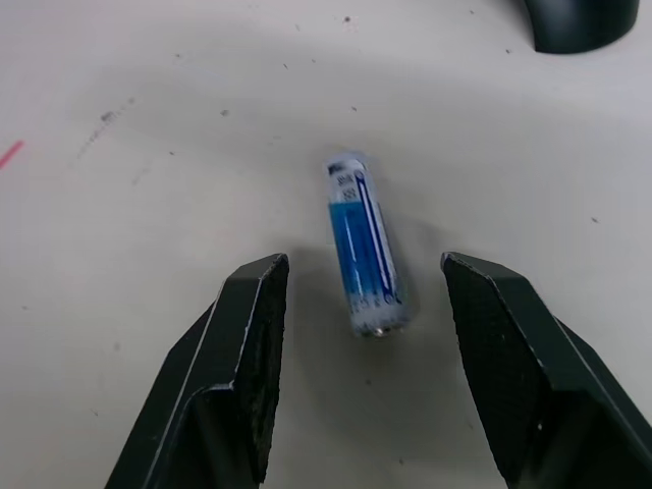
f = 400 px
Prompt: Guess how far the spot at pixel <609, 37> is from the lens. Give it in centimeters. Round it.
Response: 14

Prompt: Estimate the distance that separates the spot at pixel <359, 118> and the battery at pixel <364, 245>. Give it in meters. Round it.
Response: 0.05

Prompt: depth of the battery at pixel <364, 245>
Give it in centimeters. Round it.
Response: 11

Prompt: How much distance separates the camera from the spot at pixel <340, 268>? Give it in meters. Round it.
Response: 0.11

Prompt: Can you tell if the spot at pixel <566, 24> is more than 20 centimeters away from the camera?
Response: no

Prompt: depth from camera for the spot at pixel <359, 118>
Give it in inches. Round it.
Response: 5

